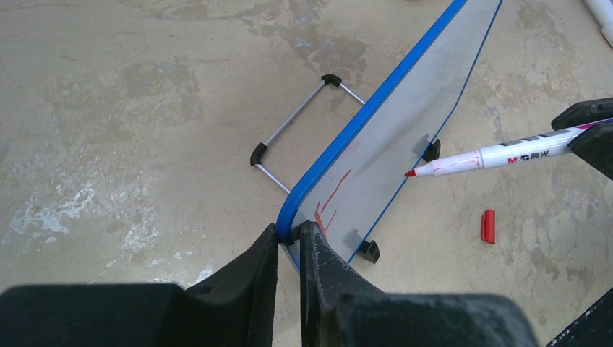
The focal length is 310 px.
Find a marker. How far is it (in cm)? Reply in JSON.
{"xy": [541, 146], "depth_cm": 12.4}
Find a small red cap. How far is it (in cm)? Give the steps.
Position in the image: (488, 220)
Edge pixels: (488, 209), (488, 242)
Apparent size = 242 - 209 = 33 px
Physical size ≈ 4.1 cm
Distance from the camera = focal length · physical size / apparent size = 310 · 4.1 / 33 = 38.5 cm
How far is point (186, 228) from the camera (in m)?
0.299
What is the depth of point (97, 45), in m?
0.323
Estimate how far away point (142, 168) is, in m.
0.303
